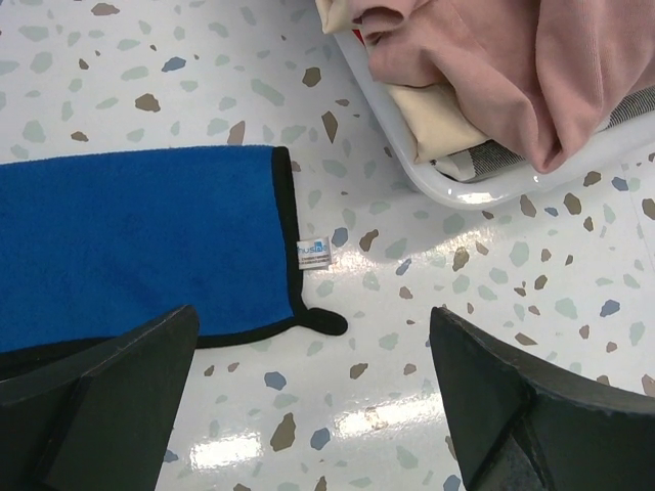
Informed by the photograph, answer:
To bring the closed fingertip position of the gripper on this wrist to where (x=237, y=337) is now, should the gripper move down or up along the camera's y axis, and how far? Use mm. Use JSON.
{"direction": "down", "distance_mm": 37}

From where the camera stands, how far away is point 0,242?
0.890 ft

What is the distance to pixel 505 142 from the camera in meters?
0.198

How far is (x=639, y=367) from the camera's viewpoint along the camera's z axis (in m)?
0.311

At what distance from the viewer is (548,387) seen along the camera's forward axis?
0.248 feet

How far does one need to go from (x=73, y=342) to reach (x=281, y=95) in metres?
0.236

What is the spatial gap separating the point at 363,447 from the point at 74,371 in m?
0.240

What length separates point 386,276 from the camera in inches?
11.95

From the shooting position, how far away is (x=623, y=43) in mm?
168

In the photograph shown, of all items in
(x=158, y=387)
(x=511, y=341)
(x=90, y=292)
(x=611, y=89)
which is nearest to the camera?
(x=158, y=387)

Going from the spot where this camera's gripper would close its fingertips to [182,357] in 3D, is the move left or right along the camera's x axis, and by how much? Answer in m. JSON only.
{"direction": "left", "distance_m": 0.042}

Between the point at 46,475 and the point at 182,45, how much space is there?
0.331 m

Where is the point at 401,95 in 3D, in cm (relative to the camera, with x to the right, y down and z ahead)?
(3.3, -7.4, 19.3)

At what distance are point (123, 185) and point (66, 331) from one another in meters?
0.107

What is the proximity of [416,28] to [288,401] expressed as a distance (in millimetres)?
241

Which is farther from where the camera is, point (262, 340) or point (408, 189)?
point (408, 189)

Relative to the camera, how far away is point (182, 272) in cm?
28.1

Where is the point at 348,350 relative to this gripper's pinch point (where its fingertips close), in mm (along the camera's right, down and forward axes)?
(19, 50, 143)

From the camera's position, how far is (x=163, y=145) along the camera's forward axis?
0.304 metres

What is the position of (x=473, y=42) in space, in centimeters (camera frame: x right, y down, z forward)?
(6.7, -10.0, 19.1)

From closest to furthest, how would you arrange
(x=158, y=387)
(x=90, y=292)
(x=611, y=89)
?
(x=158, y=387)
(x=611, y=89)
(x=90, y=292)

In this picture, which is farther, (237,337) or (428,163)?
(237,337)

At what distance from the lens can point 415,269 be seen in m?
0.307

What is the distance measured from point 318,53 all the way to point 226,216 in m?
0.159

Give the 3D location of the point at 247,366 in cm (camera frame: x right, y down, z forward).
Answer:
(-6.2, 8.4, 28.2)

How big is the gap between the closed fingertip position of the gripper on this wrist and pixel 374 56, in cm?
12.0

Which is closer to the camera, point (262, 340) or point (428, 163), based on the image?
point (428, 163)
